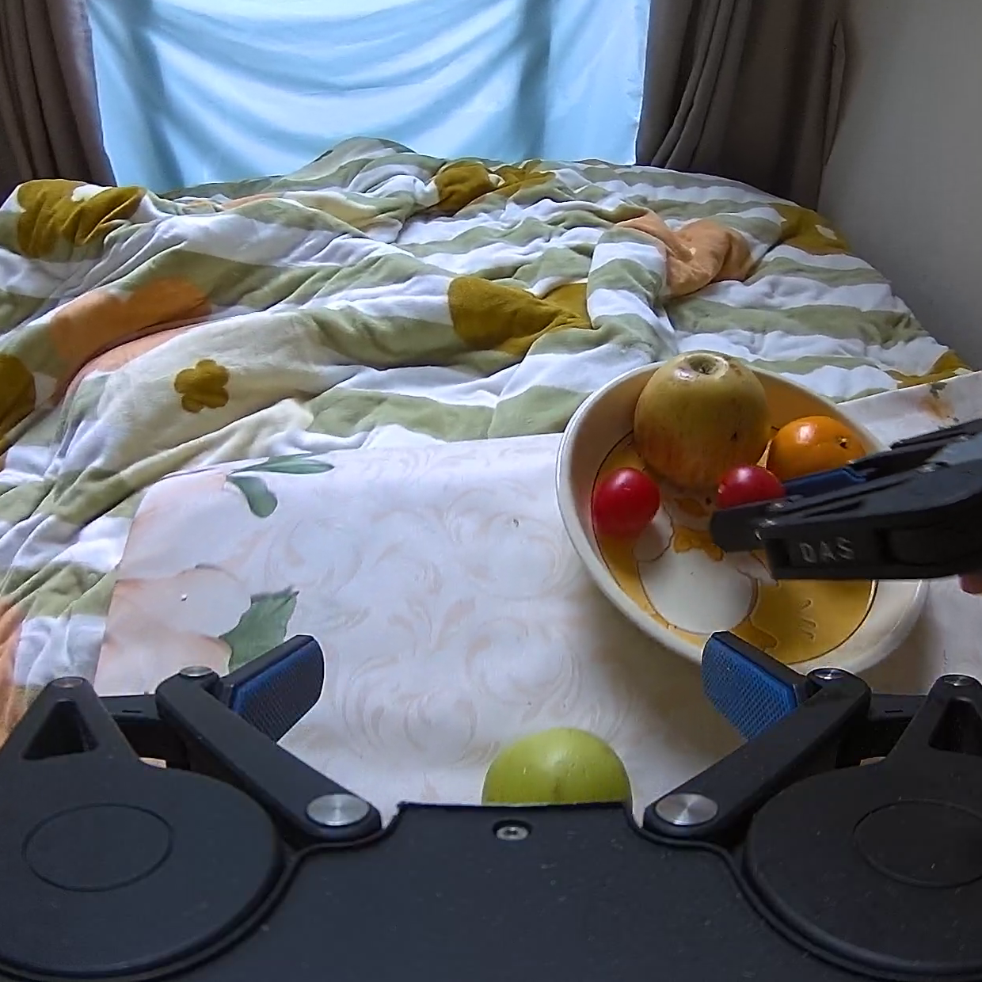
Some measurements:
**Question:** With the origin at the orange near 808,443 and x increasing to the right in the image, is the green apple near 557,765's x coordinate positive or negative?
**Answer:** negative

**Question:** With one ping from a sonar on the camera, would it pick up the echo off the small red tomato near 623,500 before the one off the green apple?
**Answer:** no

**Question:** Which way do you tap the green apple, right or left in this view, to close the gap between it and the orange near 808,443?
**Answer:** right

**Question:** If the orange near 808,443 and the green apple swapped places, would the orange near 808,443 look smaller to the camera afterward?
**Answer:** no

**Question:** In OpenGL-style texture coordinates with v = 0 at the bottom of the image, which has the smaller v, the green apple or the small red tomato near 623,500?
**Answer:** the green apple

